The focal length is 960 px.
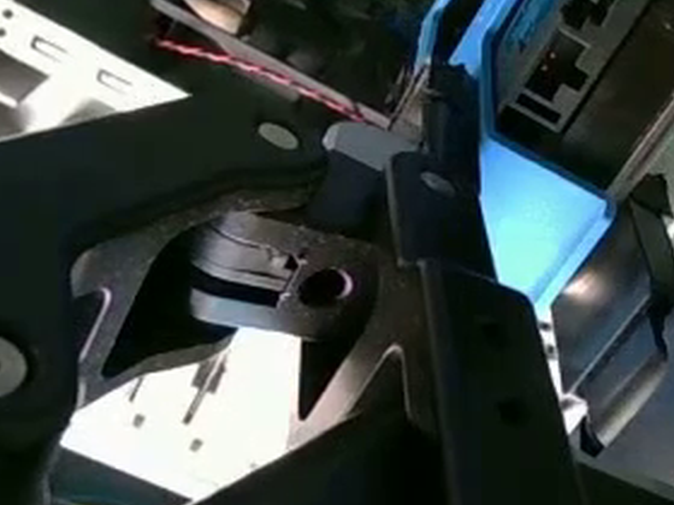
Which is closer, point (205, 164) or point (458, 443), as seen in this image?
point (458, 443)

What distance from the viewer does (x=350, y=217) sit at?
4.35 inches

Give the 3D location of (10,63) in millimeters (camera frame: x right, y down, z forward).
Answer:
(-153, -90, 478)

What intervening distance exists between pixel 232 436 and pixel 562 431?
0.56 metres

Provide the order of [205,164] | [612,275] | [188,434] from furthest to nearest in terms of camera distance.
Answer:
[188,434] > [612,275] > [205,164]

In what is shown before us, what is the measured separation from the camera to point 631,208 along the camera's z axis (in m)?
0.14

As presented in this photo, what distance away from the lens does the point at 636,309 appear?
126mm

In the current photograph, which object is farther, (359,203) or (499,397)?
(359,203)

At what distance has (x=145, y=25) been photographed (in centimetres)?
34.1

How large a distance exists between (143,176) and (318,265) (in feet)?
0.08

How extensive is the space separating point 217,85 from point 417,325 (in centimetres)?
25.3

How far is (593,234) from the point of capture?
14.6cm

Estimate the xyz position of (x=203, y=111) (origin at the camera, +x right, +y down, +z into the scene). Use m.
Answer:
(-0.014, -0.015, 0.107)

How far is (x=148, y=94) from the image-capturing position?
1.057 feet

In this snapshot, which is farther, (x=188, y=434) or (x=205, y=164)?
(x=188, y=434)

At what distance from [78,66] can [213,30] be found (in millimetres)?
44

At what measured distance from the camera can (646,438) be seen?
0.11m

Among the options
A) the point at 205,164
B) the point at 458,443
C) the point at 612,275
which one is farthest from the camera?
the point at 612,275

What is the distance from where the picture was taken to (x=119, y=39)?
0.33 meters

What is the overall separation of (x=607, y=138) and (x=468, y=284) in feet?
0.21

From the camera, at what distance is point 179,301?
107 mm

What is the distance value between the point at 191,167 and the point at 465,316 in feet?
0.10

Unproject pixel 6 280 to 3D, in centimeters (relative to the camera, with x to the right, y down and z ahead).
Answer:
(-2.5, 0.2, 7.8)
